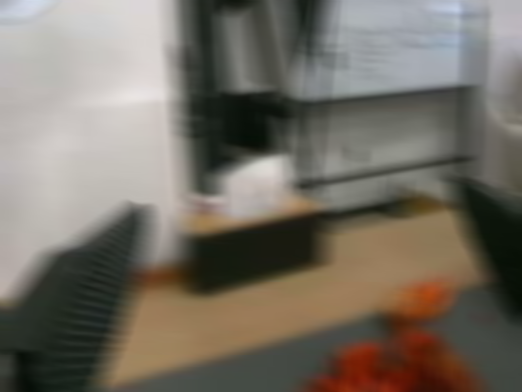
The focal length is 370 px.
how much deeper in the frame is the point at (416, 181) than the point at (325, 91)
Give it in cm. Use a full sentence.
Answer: Measured from the camera, the point at (416, 181) sits behind the point at (325, 91) by 62 cm.
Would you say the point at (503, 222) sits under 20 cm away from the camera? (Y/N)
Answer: Y
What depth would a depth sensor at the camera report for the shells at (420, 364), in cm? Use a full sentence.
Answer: The estimated depth of the shells at (420, 364) from the camera is 40 cm.
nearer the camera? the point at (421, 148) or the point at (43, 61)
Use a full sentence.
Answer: Between the point at (421, 148) and the point at (43, 61), the one that comes first in depth is the point at (43, 61).
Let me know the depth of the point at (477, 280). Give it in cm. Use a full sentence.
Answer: From the lens, the point at (477, 280) is about 58 cm away.
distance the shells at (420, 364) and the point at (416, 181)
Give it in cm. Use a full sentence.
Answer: The estimated distance from the point at (416, 181) to the shells at (420, 364) is 299 cm.
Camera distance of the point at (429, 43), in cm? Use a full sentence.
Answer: The estimated depth of the point at (429, 43) from the camera is 267 cm.
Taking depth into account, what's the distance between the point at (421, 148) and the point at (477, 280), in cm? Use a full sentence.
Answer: The direct distance between the point at (421, 148) and the point at (477, 280) works out to 278 cm.
